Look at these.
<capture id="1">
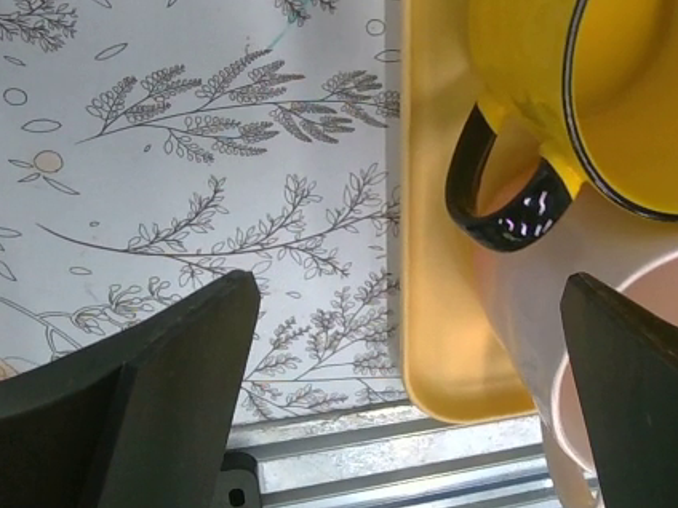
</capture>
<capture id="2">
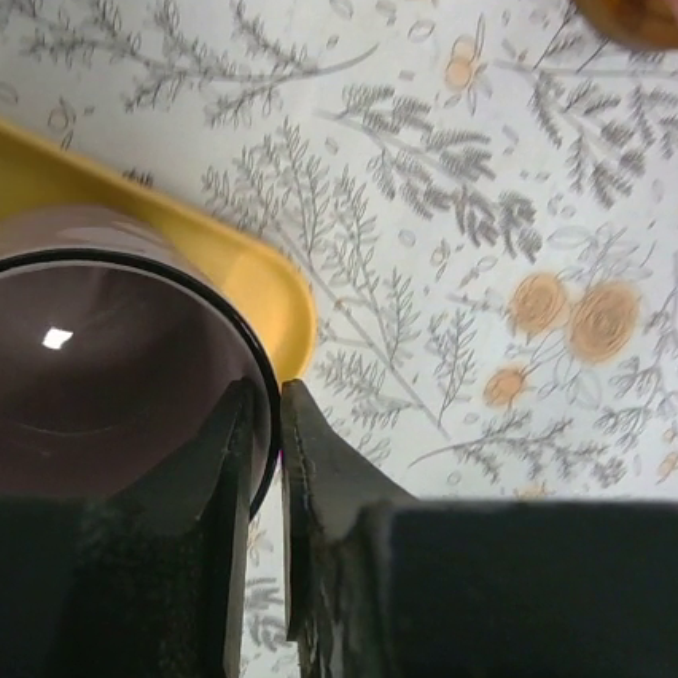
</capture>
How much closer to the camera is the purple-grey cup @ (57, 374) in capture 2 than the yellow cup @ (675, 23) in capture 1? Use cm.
3.0
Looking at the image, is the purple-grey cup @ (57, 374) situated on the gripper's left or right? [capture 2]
left
